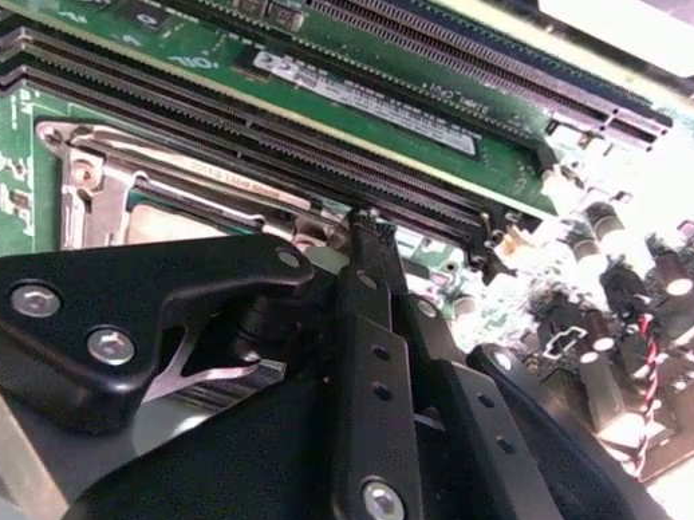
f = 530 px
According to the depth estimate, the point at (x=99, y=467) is 6.5 centimetres from the camera.
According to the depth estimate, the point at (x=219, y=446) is 6.7 centimetres from the camera.
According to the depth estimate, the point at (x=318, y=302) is 11.2 centimetres from the camera.
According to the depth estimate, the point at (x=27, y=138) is 15.3 centimetres from the camera.
